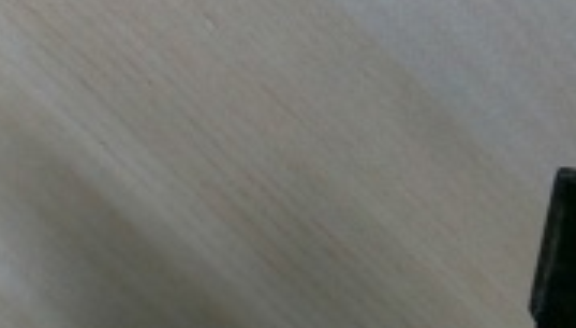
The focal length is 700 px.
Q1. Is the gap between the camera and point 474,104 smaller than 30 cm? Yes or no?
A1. yes

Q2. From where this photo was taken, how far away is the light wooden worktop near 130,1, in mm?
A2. 125

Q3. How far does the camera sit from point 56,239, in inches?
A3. 5.0

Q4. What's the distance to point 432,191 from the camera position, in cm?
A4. 14.2

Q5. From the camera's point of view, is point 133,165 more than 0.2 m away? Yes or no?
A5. no

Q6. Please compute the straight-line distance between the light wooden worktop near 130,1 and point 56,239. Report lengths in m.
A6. 0.047

